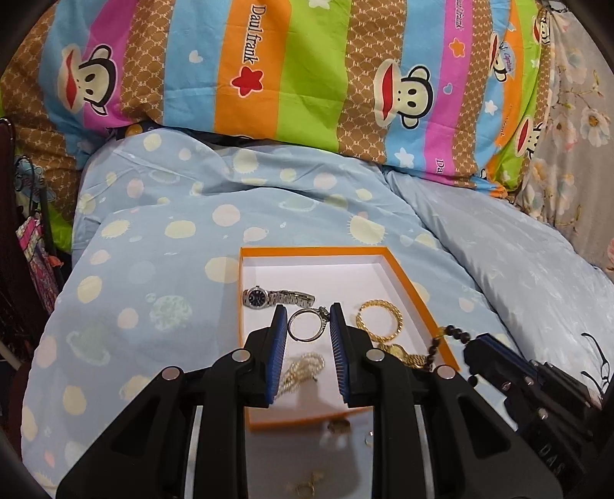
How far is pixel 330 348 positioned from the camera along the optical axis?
22.6 cm

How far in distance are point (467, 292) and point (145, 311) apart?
0.45 metres

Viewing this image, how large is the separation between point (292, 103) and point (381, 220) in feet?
1.03

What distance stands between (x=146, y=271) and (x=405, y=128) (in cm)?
65.6

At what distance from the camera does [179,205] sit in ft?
1.25

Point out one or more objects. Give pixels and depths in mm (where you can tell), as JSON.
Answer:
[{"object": "silver hoop ring", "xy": [306, 325]}, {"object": "gold chain bracelet", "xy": [380, 321]}, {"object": "pearl bracelet", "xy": [301, 370]}, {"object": "bead bracelet", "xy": [447, 336]}, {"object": "blue spotted bedsheet", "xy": [154, 292], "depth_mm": 236}, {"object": "orange tray", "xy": [407, 287], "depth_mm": 282}]

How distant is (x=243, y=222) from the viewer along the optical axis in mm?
367

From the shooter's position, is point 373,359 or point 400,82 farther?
point 400,82

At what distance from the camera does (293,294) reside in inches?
10.45

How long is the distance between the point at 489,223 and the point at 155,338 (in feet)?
2.37

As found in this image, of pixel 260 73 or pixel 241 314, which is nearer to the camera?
pixel 241 314

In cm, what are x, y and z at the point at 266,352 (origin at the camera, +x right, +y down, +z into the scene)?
(-1.5, 3.8, 8.1)

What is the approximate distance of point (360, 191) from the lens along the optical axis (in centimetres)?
46.9

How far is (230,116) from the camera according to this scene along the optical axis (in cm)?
41.5

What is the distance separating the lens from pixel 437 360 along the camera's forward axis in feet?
0.70

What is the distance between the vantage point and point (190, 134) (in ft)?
1.45

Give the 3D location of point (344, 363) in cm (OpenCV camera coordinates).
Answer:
(1.3, 4.0, 7.5)

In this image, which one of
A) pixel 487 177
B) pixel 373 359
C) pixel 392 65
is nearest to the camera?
pixel 373 359
